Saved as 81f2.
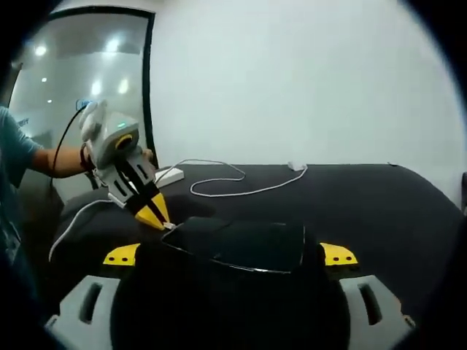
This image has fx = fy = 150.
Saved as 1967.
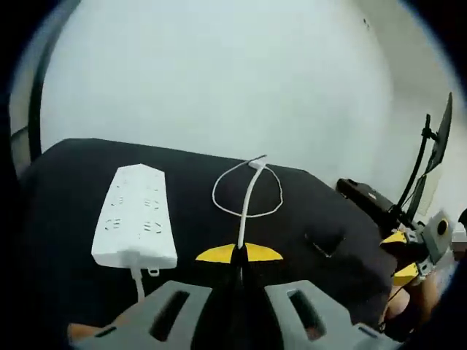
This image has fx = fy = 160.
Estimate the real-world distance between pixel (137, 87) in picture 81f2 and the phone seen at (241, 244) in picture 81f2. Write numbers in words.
One hundred twenty-six centimetres.
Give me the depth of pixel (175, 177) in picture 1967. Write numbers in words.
Thirty-four centimetres.
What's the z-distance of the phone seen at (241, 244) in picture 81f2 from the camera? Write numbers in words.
Fifteen centimetres.
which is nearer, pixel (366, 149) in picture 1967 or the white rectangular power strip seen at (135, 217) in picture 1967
The white rectangular power strip seen at (135, 217) in picture 1967.
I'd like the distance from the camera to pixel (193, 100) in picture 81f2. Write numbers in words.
Seventy-one centimetres.
